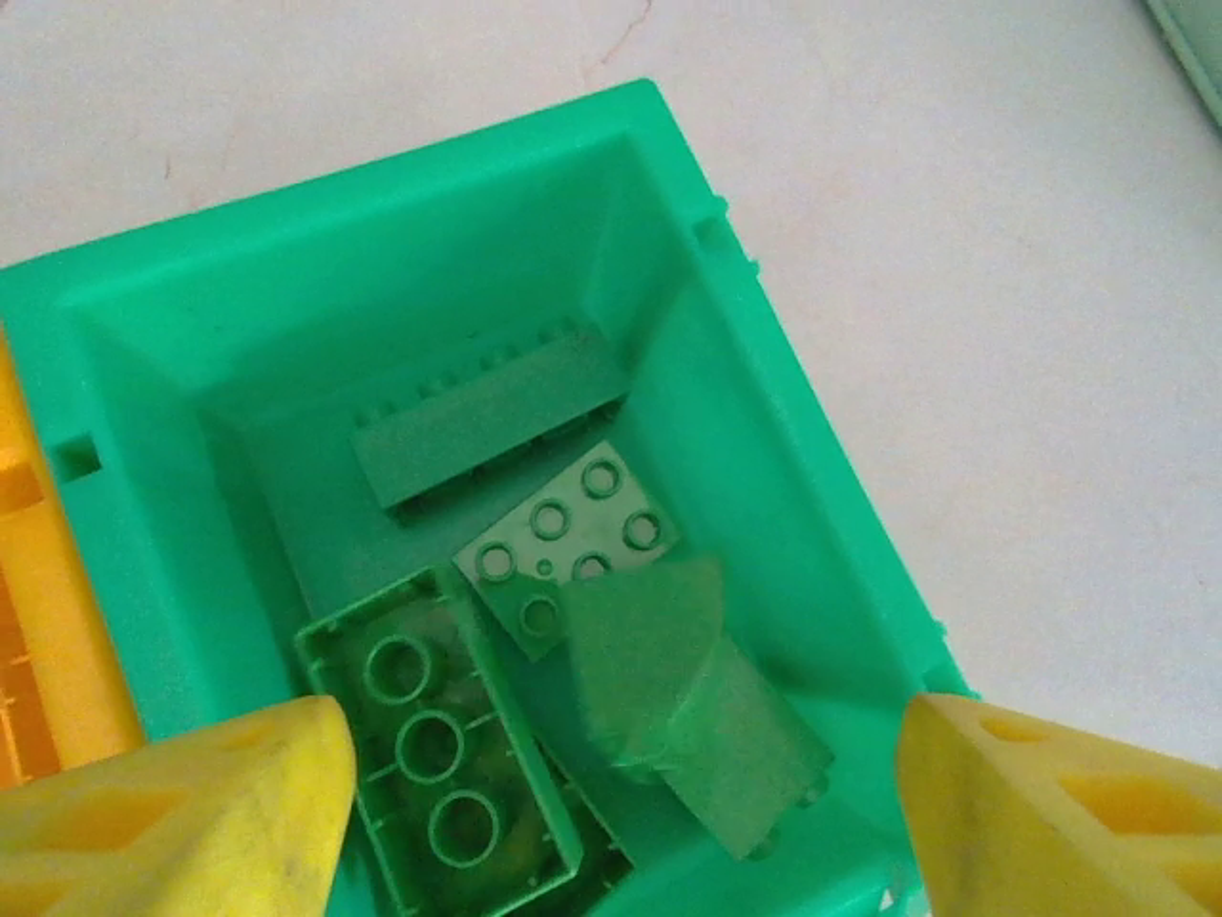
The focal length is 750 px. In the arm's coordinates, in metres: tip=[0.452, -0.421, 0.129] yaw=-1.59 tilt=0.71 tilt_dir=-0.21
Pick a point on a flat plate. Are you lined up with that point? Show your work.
Flat plate: at (571, 543)
Spot straight below the gripper: (564, 694)
Gap right in the picture ≈ 0.000 m
Gap up in the picture ≈ 0.034 m
Picture right, in the arm's axes = (cos(yaw), sin(yaw)) = (cos(-1.59), sin(-1.59)) = (-0.019, -1.000)
Picture up, in the arm's axes = (-sin(yaw), cos(yaw)) = (1.000, -0.019)
Move = gap right · picture right + gap up · picture up = 0.000 · (-0.019, -1.000) + 0.034 · (1.000, -0.019) = (0.034, -0.001) m
Target = tip + move = (0.452, -0.421) + (0.034, -0.001) = (0.486, -0.422) m
Length of the move = √(0.034² + (-0.001)²) = 0.034 m
Lined up (within 0.02 m)? 0.034 ≥ 0.02, so no
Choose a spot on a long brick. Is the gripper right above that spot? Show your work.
Long brick: at (485, 413)
Spot straight below the gripper: (564, 694)
Gap right in the picture ≈ -0.020 m
Gap up in the picture ≈ 0.063 m
Picture right, in the arm's axes = (cos(yaw), sin(yaw)) = (cos(-1.59), sin(-1.59)) = (-0.019, -1.000)
Picture up, in the arm's axes = (-sin(yaw), cos(yaw)) = (1.000, -0.019)
Move = gap right · picture right + gap up · picture up = -0.020 · (-0.019, -1.000) + 0.063 · (1.000, -0.019) = (0.063, 0.019) m
Target = tip + move = (0.452, -0.421) + (0.063, 0.019) = (0.515, -0.402) m
Length of the move = √(0.063² + 0.019²) = 0.066 m
Lined up (within 0.02 m)? 0.066 ≥ 0.02, so no
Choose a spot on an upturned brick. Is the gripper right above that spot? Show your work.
Upturned brick: at (442, 763)
Spot straight below the gripper: (564, 694)
Gap right in the picture ≈ -0.026 m
Gap up in the picture ≈ -0.010 m
Picture right, in the arm's axes = (cos(yaw), sin(yaw)) = (cos(-1.59), sin(-1.59)) = (-0.019, -1.000)
Picture up, in the arm's axes = (-sin(yaw), cos(yaw)) = (1.000, -0.019)
Move = gap right · picture right + gap up · picture up = -0.026 · (-0.019, -1.000) + (-0.010) · (1.000, -0.019) = (-0.010, 0.026) m
Target = tip + move = (0.452, -0.421) + (-0.010, 0.026) = (0.442, -0.395) m
Length of the move = √((-0.010)² + 0.026²) = 0.028 m
Lined up (within 0.02 m)? 0.028 ≥ 0.02, so no
